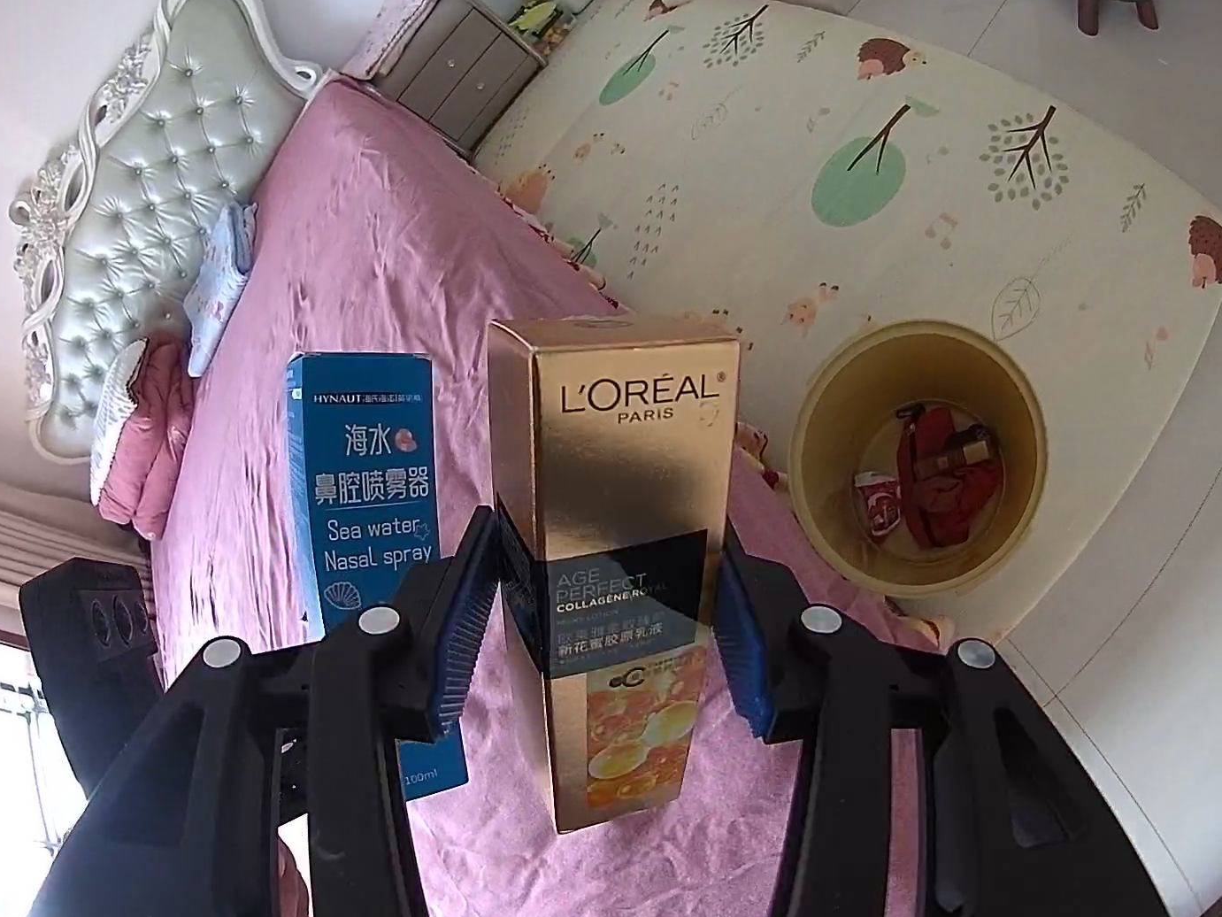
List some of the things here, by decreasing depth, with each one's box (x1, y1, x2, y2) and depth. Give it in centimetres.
- folded pink cloth: [99, 339, 195, 540], 139.4 cm
- light blue pillow: [183, 201, 256, 378], 137.0 cm
- red bag: [897, 404, 1003, 549], 61.8 cm

